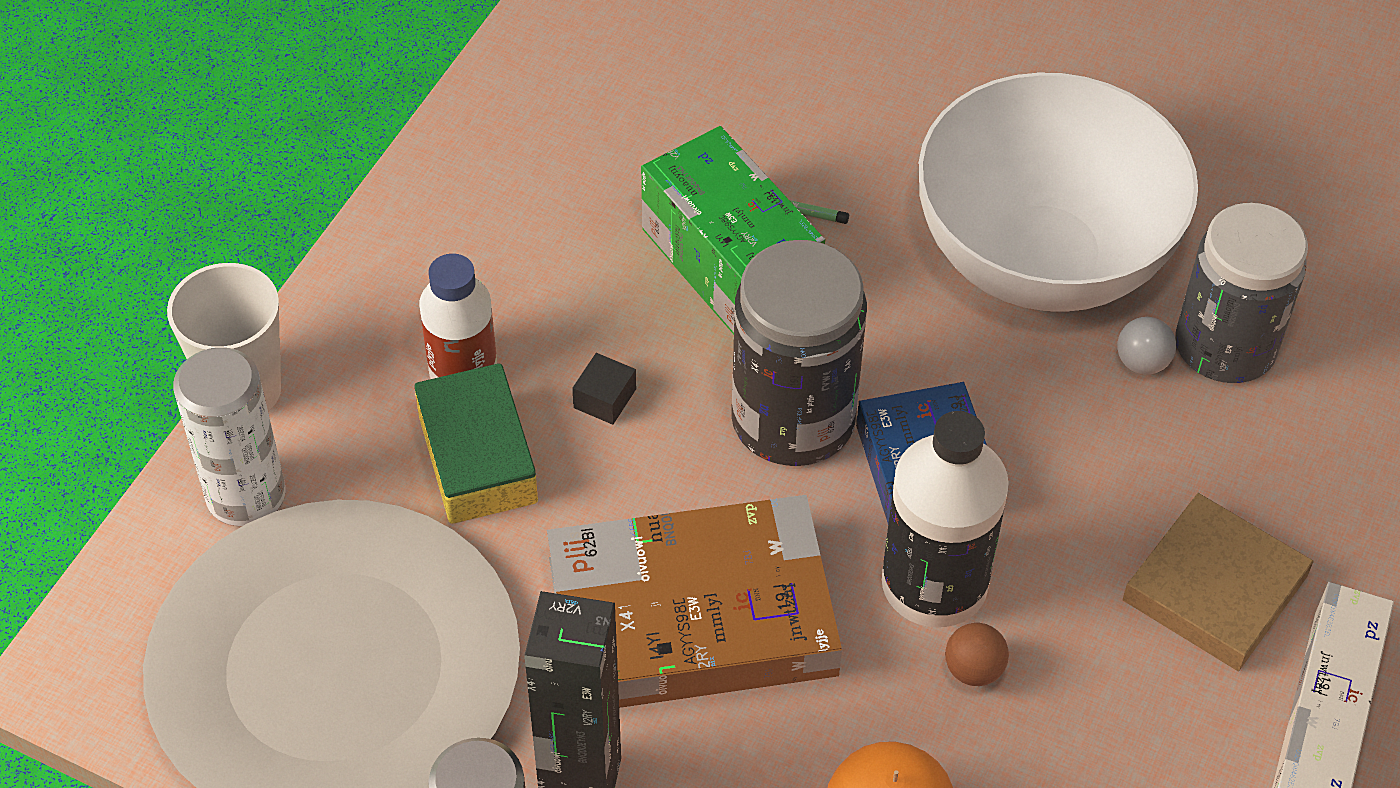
need distance the box @ column 1217, row 581 to the jar @ column 1242, row 292
I need it in meters.
Answer:
0.19 metres.
I want to know how far the book @ column 706, row 597 is from the camera. I need it in meters.
Answer:
1.53 metres.
How far is the ball @ column 977, row 654 away from the book @ column 706, row 597 in meters?
Answer:
0.17 metres.
I'm checking: the ball @ column 977, row 654 further than 2 metres from the camera?
Answer:
No.
Say the depth of the box @ column 1217, row 581. I need it in meters.
Answer:
1.55 metres.
i need the depth for the surface at column 1208, row 542
I need it in meters.
Answer:
1.57 metres.
I need to know which is nearer the camera, the jar @ column 1242, row 292 or the surface at column 143, row 449.
Answer:
The jar @ column 1242, row 292.
I'm wondering how far the surface at column 835, row 260 is from the surface at column 471, row 495. I need it in meters.
Answer:
0.28 metres.
